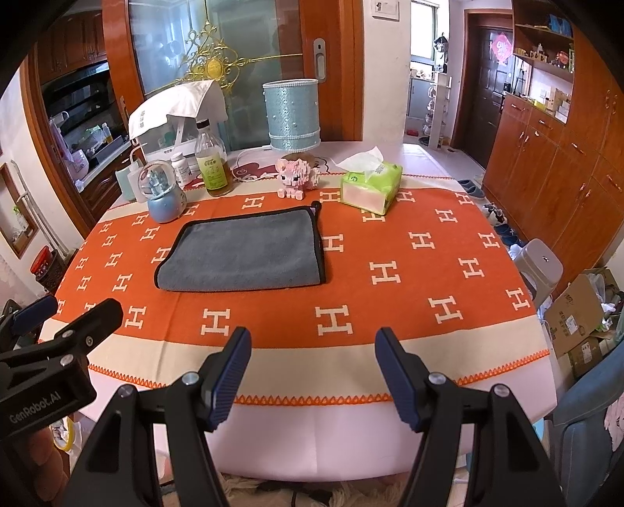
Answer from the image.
Query: For this image, determine the depth of point x=259, y=158. (Unit: meters) No need to be exact. Leave out the unit.
Result: 0.68
Query: Depth reading at point x=150, y=120? (Unit: meters) No need to be exact. Leave out the unit.
Result: 0.49
Query: Estimate depth: point x=499, y=248. (Unit: meters) No need to be exact. Leave out the unit.
Result: 0.39
Query: How much distance separates the camera from point x=161, y=417? (Unit: meters) No need to be exact. Leave out the unit.
Result: 0.06
Query: Tell me: point x=367, y=307 or point x=302, y=186, which is nearer the camera?
Result: point x=367, y=307
Query: Less than 0.5 metres between the lens and point x=445, y=306? Write 1 for yes and 0 for no.
Result: 1
Query: So how far is point x=302, y=186 from point x=259, y=158? (Unit: meters) No need to be exact. Leave out the unit.
Result: 0.27
